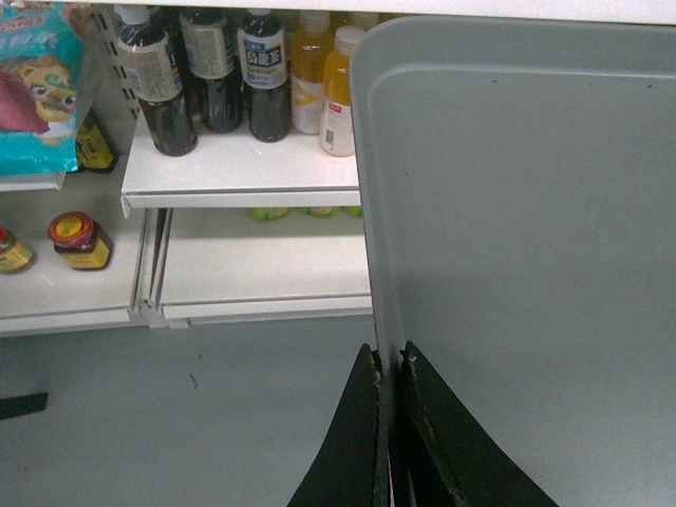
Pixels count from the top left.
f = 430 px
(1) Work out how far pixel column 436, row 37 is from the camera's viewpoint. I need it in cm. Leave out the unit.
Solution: 15.7
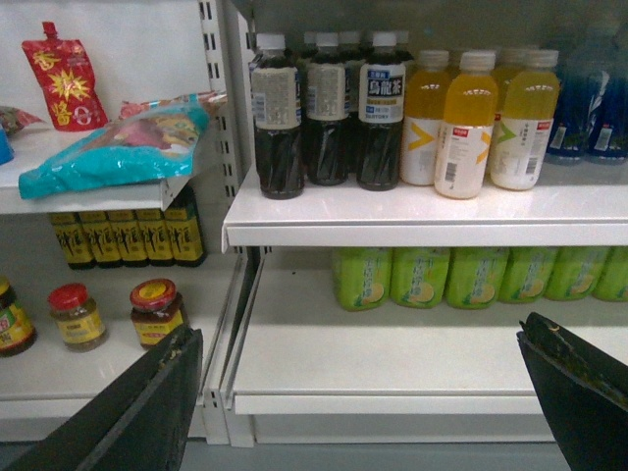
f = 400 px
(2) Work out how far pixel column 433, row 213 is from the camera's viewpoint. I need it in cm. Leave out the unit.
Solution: 51.7
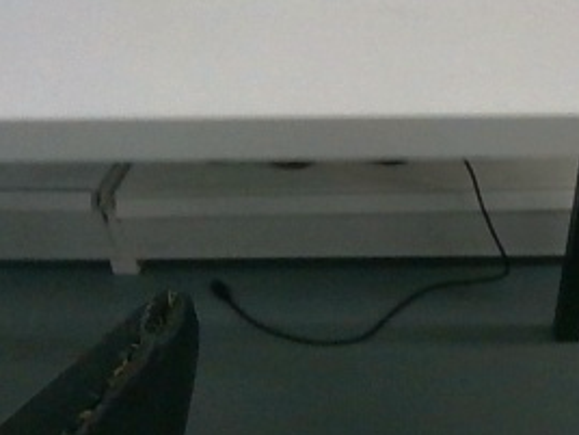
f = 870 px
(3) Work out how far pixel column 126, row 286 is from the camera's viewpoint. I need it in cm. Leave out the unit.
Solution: 142.1
